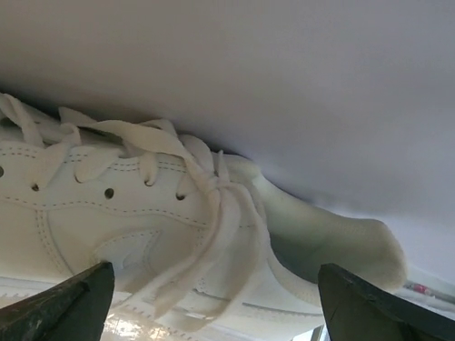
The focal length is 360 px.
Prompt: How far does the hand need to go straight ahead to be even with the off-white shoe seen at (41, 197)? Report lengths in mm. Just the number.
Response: 8

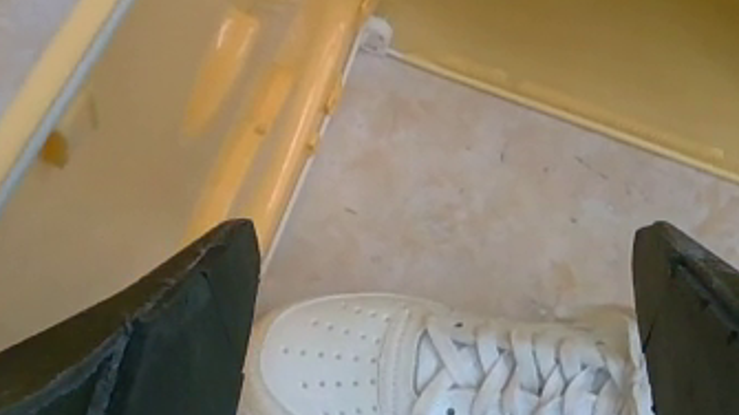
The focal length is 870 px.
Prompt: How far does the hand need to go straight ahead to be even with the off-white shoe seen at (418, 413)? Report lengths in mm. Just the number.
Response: 66

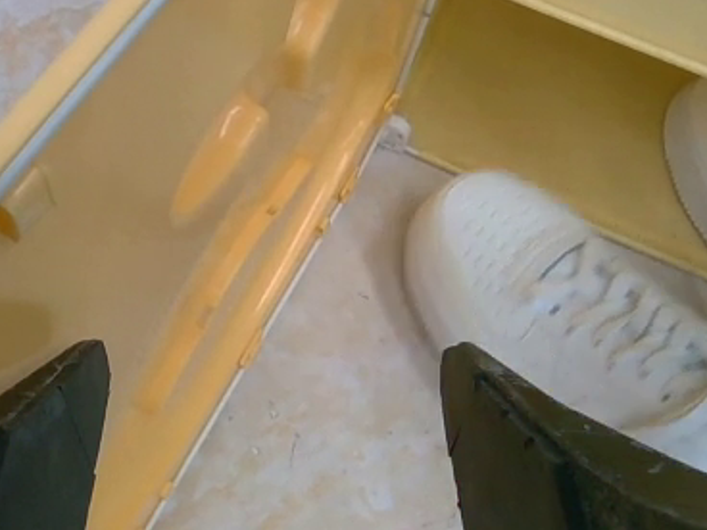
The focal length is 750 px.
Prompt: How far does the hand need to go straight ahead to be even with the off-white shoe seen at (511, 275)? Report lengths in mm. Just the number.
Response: 172

